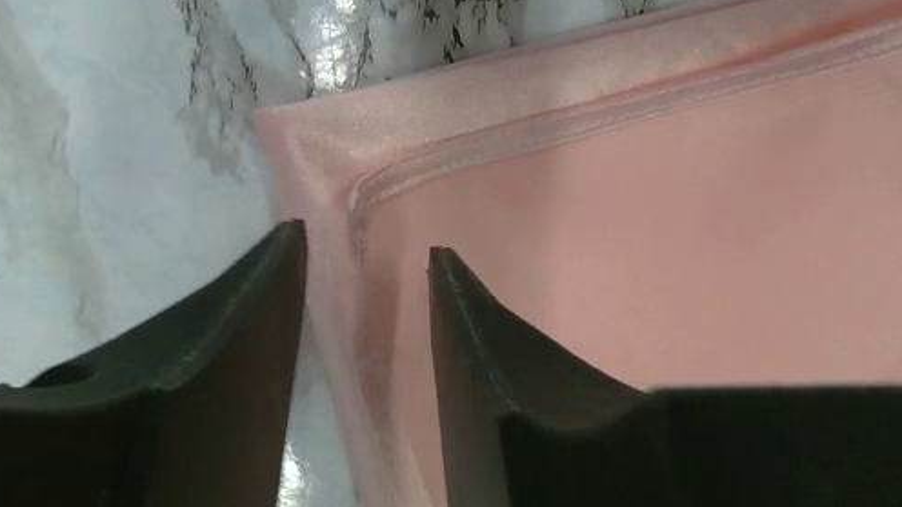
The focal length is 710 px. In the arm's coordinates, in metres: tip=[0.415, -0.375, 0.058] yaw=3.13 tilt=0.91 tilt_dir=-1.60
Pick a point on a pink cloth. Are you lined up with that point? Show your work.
Pink cloth: at (711, 191)
Going straight down, the gripper lands at: (359, 252)
Gap right in the picture ≈ 0.093 m
Gap up in the picture ≈ 0.015 m
Picture right, in the arm's axes = (cos(yaw), sin(yaw)) = (cos(3.13), sin(3.13)) = (-1.000, 0.012)
Picture up, in the arm's axes = (-sin(yaw), cos(yaw)) = (-0.012, -1.000)
Move = gap right × picture right + gap up × picture up = 0.093 × (-1.000, 0.012) + 0.015 × (-0.012, -1.000) = (-0.093, -0.014) m
New position = tip + move = (0.415, -0.375) + (-0.093, -0.014) = (0.322, -0.389) m
Length of the move = √((-0.093)² + (-0.014)²) = 0.094 m
Lined up (within 0.02 m)? 0.094 ≥ 0.02, so no
